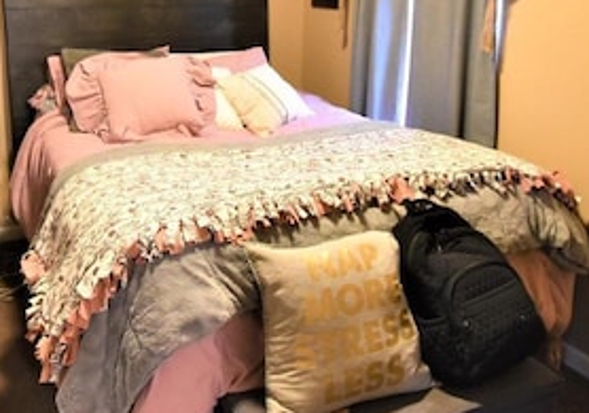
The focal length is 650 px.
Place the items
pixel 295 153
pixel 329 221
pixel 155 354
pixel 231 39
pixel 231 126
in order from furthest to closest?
pixel 231 39 > pixel 231 126 > pixel 295 153 > pixel 329 221 > pixel 155 354

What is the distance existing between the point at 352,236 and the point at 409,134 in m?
0.92

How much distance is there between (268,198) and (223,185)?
0.18 m

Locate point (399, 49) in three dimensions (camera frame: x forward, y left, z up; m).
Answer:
(3.09, -0.50, 0.76)

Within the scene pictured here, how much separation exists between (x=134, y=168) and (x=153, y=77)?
0.81 metres

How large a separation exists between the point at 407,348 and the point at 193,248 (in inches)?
23.0

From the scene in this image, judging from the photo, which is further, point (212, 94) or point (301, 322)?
point (212, 94)

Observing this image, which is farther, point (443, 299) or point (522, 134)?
point (522, 134)

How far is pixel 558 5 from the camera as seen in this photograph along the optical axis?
239 cm

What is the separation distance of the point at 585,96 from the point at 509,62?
1.18 feet

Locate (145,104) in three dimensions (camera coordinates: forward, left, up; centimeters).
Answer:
(268, 64, 44)

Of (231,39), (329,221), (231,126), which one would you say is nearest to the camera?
(329,221)

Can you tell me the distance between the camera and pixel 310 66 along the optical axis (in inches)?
156

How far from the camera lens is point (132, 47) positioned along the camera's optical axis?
3.34m

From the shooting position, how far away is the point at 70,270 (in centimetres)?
171

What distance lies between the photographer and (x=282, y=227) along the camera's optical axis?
177 centimetres

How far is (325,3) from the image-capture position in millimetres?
3699

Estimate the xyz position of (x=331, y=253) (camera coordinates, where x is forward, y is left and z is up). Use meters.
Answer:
(1.65, -0.09, -0.11)

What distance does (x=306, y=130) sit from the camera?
2752 mm

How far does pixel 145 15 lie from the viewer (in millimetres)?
3324

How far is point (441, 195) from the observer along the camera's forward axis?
2.01m

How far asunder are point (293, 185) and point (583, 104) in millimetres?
1198

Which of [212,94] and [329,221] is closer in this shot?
[329,221]
